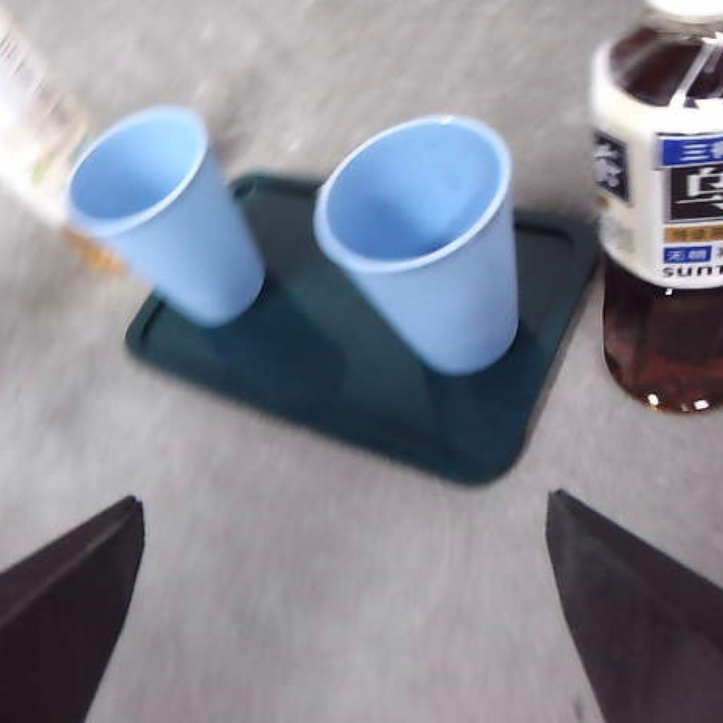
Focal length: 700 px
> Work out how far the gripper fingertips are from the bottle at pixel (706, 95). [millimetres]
Approximately 145 millimetres
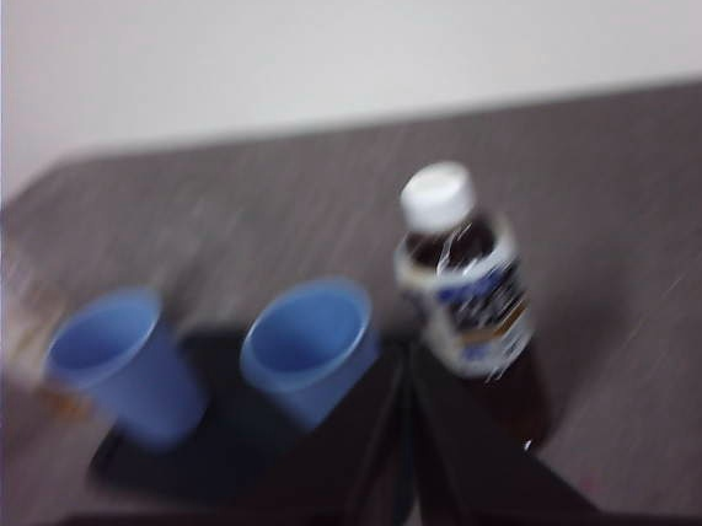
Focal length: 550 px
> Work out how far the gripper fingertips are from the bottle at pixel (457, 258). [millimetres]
Approximately 141 millimetres
